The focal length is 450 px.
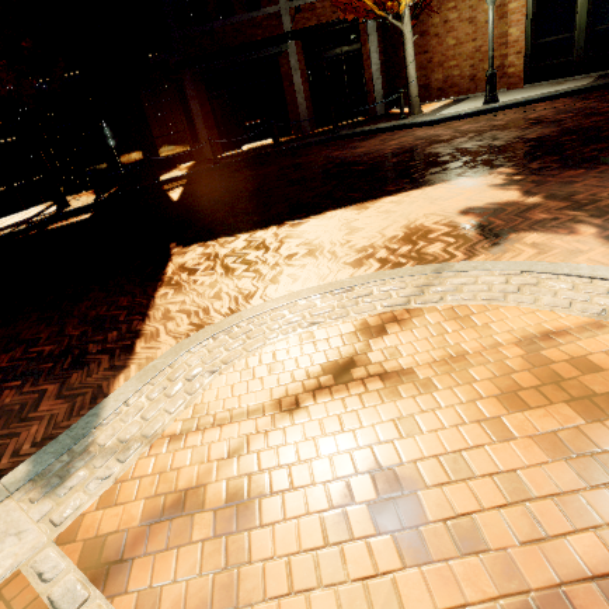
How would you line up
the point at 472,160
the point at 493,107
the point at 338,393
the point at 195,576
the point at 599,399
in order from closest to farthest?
1. the point at 195,576
2. the point at 599,399
3. the point at 338,393
4. the point at 472,160
5. the point at 493,107

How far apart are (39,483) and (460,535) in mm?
2639

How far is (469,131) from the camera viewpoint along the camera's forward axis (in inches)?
469

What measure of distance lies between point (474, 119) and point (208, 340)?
11813 mm

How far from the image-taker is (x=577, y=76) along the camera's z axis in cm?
1500

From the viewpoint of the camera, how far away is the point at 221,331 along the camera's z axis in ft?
14.9

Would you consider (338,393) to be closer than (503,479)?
No

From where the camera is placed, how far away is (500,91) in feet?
53.5

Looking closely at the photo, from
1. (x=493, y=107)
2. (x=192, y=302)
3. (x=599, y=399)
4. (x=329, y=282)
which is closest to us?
(x=599, y=399)

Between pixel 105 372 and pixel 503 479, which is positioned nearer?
pixel 503 479

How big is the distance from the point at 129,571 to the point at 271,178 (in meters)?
11.0

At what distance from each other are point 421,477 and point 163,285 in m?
4.96

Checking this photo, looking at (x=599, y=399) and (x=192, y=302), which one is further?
(x=192, y=302)

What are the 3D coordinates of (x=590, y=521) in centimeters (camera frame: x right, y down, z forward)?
(126, 97, 197)

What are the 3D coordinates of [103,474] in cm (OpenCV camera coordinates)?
(-133, 112, 281)

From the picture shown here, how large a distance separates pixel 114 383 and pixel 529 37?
17000mm

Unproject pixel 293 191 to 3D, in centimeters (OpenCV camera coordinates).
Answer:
(-26, -243, 1012)

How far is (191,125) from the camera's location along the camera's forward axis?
18050 millimetres

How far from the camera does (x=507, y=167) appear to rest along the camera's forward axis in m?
8.05

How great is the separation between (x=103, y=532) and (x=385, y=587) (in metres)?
1.59

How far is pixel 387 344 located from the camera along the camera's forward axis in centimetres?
377

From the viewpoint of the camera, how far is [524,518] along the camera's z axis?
6.64 feet

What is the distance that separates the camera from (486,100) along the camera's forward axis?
46.4 feet
